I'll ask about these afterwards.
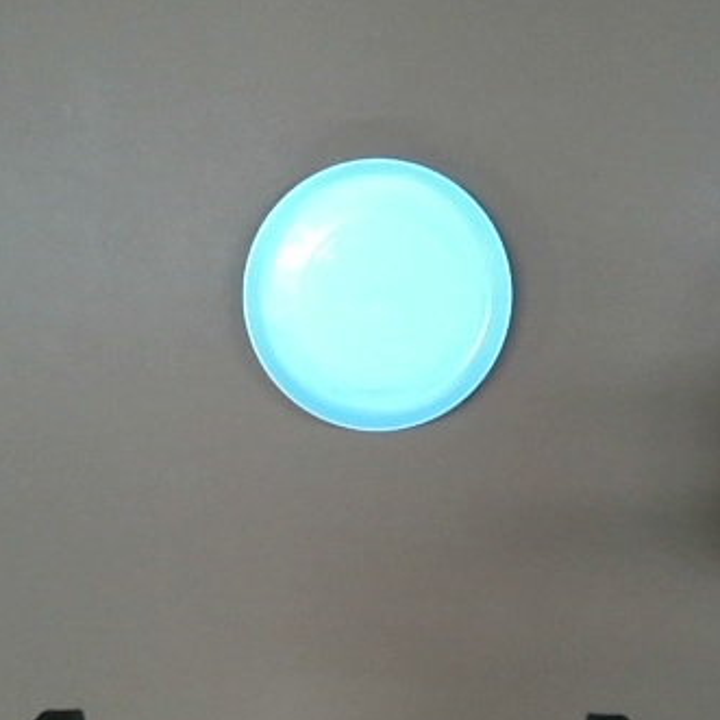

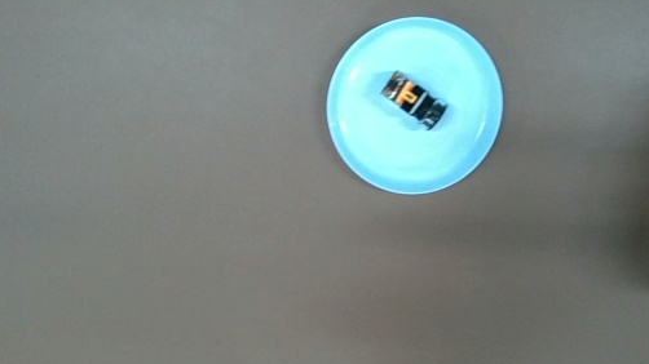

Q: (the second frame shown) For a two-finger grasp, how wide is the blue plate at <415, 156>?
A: It's about 7.4 inches across.
